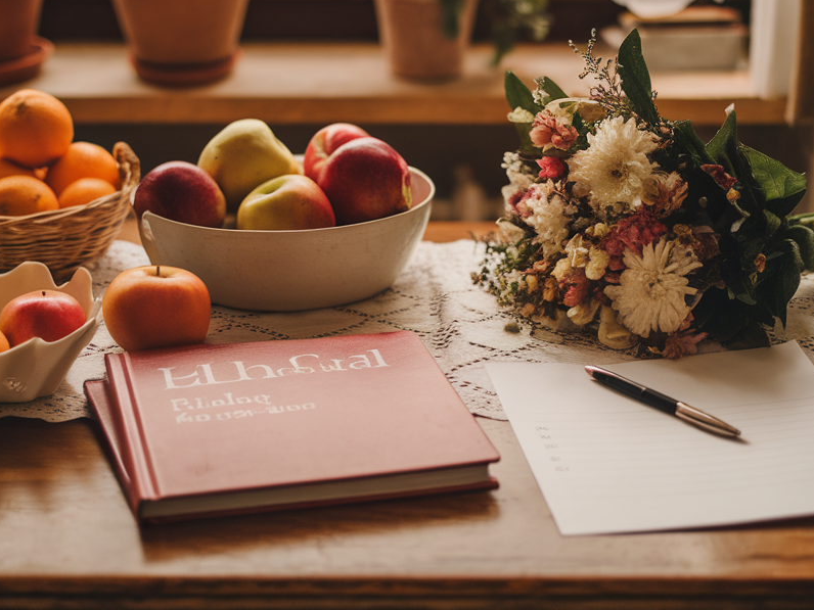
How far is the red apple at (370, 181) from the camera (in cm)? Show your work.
Endpoints: (317, 182), (411, 182)
Actual span: about 9.5 cm
Apparent span = 411 - 317 = 94 px
Focal length: about 910 px
Distance = focal length * actual span / apparent span = 910 * 9.5 / 94 = 92.0 cm
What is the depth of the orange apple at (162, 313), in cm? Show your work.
Endpoints: (101, 304), (211, 304)
Actual span: about 9.6 cm
Apparent span = 211 - 101 = 110 px
Distance = focal length * actual span / apparent span = 910 * 9.6 / 110 = 79.4 cm
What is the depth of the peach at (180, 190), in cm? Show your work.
Endpoints: (135, 193), (226, 208)
Actual span: about 9.2 cm
Apparent span = sqrt((226 - 135)^2 + (208 - 193)^2) = 92 px
Distance = focal length * actual span / apparent span = 910 * 9.2 / 92 = 91.0 cm
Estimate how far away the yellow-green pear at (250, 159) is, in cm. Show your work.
Endpoints: (228, 210), (299, 163)
Actual span: about 9.0 cm
Apparent span = sqrt((299 - 228)^2 + (210 - 163)^2) = 85 px
Distance = focal length * actual span / apparent span = 910 * 9.0 / 85 = 96.4 cm
